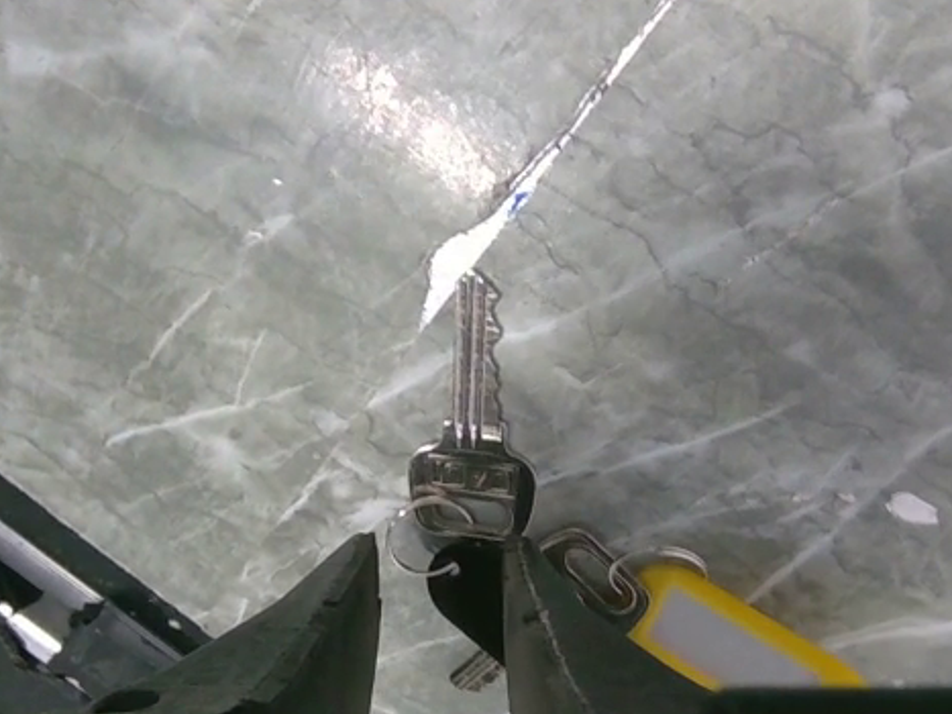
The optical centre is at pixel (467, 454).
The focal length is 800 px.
Q1. How would the fingertips need to move, in cm along the camera axes x right, y up, z forward, to reach the yellow tag? Give x, y, z.
A1. 4.8, -1.3, -0.1

Q2. What would the camera-frame (x right, y up, z forward) coordinates of the silver key blade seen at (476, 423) be, in cm, if you shifted the origin to the gripper's fingertips?
A2. 0.7, 2.4, 0.0

Q3. State the position of the silver-bladed key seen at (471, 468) relative to the fingertips of the gripper as x, y, z values in cm, with the camera axes being x right, y up, z forward.
A3. 0.6, 1.6, 0.1

